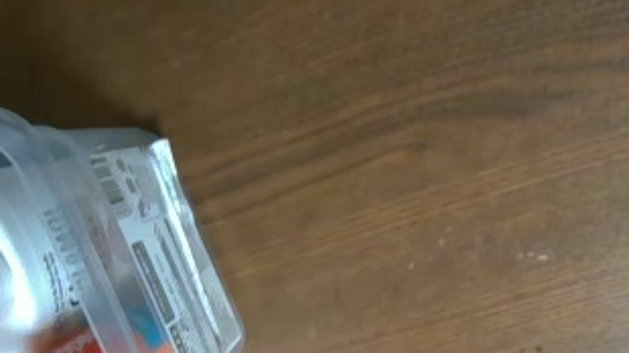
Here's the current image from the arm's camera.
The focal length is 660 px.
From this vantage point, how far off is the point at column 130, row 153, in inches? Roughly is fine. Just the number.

10

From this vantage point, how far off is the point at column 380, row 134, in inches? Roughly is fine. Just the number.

11

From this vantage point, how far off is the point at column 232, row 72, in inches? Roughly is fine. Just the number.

11

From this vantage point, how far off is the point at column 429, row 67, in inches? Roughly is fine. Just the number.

10

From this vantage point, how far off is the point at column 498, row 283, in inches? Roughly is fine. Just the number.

11

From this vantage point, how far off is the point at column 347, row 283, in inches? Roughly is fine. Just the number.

11

